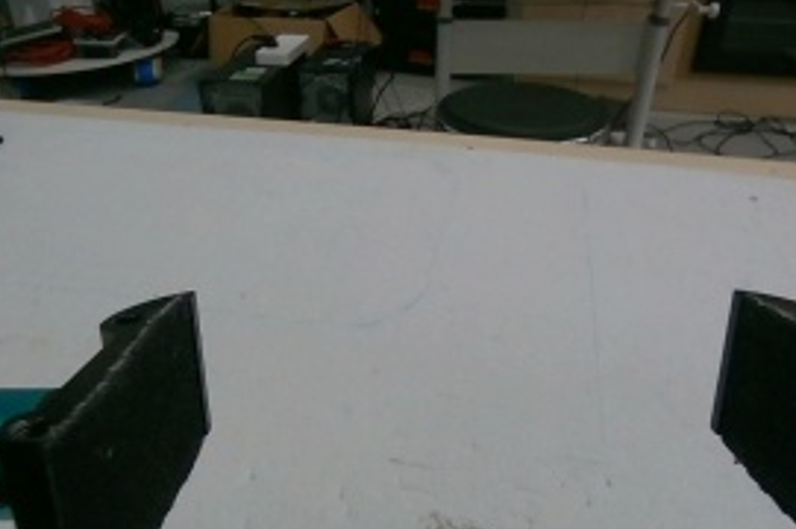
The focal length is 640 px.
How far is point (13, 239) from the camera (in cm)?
31.7
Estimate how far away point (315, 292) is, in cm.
27.9
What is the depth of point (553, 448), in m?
0.206
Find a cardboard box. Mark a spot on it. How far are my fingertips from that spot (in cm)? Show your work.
Where the fingertips would meet: pixel (444, 349), depth ≈ 11.2 cm
Cardboard box: pixel (265, 16), depth ≈ 262.6 cm
Ahead = object depth - fingertip depth = 262.6 - 11.2 = 251.4 cm
Right of the fingertips ≈ -53.4 cm
Down from the fingertips ≈ -119.4 cm
Distance = sqrt(ahead^2 + right^2 + down^2) = sqrt(251.4^2 + (-53.4)^2 + (-119.4)^2) = 283.4 cm
